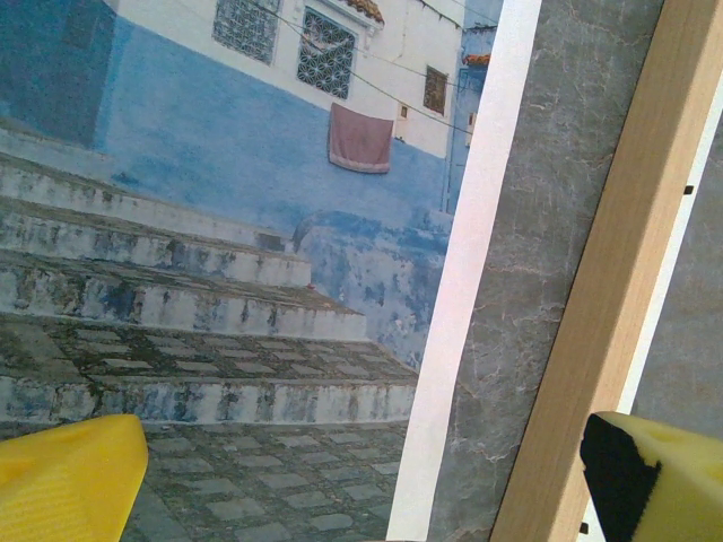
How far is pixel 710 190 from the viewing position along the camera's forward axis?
0.251 meters

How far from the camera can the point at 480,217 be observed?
0.165m

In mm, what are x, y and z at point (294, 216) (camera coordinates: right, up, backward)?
(-18, 16, -131)

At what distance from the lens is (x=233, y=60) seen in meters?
0.119

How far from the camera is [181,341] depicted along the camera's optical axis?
0.119 metres

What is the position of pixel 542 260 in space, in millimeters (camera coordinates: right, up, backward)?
(80, 5, -190)

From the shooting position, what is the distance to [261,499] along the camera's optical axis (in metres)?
0.134

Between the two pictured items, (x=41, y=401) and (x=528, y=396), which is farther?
(x=528, y=396)

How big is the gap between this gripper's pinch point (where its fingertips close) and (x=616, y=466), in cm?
4.9

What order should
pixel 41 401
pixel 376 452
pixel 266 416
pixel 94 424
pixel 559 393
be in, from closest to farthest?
1. pixel 94 424
2. pixel 41 401
3. pixel 266 416
4. pixel 376 452
5. pixel 559 393

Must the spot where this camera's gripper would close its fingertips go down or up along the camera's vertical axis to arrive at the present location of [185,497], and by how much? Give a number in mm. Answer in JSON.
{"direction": "down", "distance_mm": 29}

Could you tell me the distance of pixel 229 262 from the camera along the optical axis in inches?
4.86

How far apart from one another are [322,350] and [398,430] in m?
0.043

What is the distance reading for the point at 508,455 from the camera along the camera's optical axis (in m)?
0.192

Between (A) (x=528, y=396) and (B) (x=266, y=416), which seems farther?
(A) (x=528, y=396)

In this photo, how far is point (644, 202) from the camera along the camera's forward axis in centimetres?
18.3

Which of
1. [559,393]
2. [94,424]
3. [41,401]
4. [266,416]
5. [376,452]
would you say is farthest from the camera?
[559,393]

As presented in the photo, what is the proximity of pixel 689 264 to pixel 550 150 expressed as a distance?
0.133 m

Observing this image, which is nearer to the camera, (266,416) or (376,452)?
(266,416)

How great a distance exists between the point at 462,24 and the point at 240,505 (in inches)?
6.79

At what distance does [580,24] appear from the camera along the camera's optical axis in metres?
0.186

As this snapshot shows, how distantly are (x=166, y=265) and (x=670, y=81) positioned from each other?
0.216 m

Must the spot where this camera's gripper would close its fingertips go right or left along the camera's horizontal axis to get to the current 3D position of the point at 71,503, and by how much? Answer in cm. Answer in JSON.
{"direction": "left", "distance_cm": 4.8}

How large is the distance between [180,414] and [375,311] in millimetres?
66

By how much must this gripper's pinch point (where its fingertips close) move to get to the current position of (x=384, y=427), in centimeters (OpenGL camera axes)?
(0.9, -1.9, -6.0)

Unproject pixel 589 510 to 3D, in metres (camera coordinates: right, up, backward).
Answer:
(0.098, -0.101, -0.186)

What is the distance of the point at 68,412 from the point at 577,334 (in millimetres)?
185
